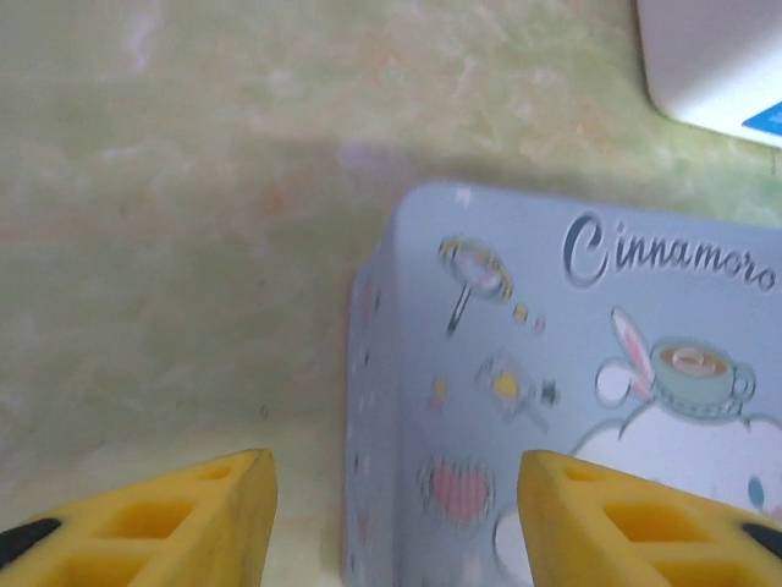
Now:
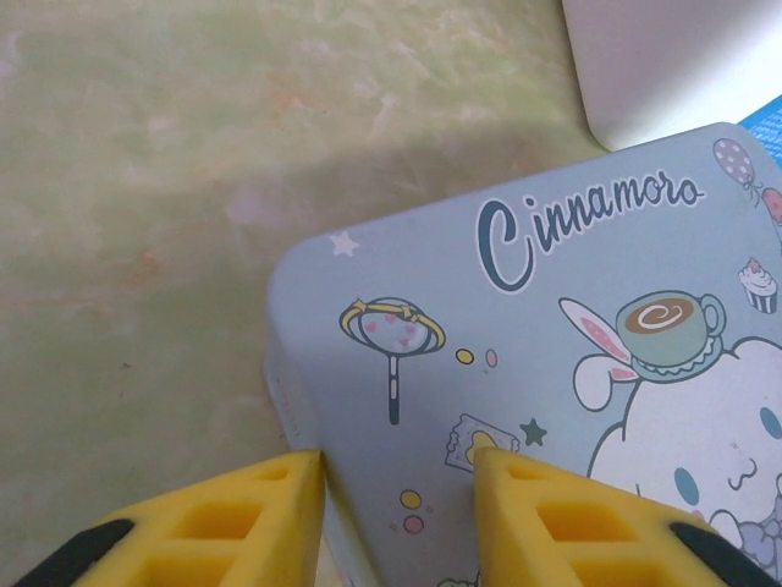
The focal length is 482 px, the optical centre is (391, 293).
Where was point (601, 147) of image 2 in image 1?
[658, 113]
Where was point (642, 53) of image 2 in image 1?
[710, 24]
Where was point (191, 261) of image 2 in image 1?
[309, 198]
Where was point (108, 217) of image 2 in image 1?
[241, 157]
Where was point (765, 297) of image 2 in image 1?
out of view
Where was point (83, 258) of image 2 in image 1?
[224, 191]
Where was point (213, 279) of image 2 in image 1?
[327, 215]
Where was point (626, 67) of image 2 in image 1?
[692, 38]
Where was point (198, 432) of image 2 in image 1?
[319, 338]
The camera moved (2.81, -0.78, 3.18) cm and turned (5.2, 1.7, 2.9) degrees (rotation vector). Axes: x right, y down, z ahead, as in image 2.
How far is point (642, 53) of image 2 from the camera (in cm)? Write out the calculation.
In image 1: (710, 24)
Lens distortion: small
With the camera's turn undone = (710, 24) rotated by (-5.2, -1.7, -2.9) degrees = (664, 69)
Parallax in x = 664 - 642 = 22 px
Pixels from centre = 664 - 391 = 273 px
Depth = (focal length * move right - pixels from centre * move ahead) / parallax = (482 * 2.81 - 273 * 3.18) / 22 = (1354.42 - 868.14) / 22 = 486.28 / 22 = 22.1 cm
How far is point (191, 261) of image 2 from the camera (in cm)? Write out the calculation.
In image 1: (309, 198)
Lens distortion: small
With the camera's turn undone = (309, 198) rotated by (-5.2, -1.7, -2.9) degrees = (292, 247)
Parallax in x = 292 - 191 = 101 px
Pixels from centre = 292 - 391 = -99 px
Depth = (focal length * move right - pixels from centre * move ahead) / parallax = (482 * 2.81 - (-99) * 3.18) / 101 = (1354.42 - (-314.82)) / 101 = 1669.24 / 101 = 16.5 cm
